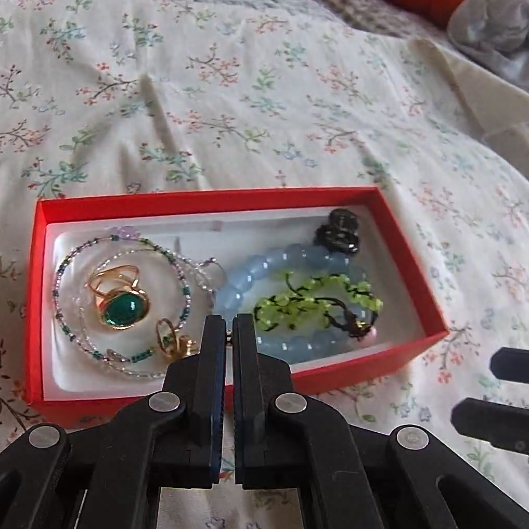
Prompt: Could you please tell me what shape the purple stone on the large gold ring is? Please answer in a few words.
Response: The stone is green, and oval.

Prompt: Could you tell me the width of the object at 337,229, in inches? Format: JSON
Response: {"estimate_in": 0.9}

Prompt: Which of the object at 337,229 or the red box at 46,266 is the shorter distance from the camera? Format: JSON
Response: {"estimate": "red box"}

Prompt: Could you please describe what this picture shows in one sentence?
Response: A black robotic gripper is positioned at an open red-edged box of rings and beaded jewelry, which rests on a pale fabric with a floral pattern.

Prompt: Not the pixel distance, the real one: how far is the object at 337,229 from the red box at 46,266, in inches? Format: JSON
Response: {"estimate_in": 5.5}

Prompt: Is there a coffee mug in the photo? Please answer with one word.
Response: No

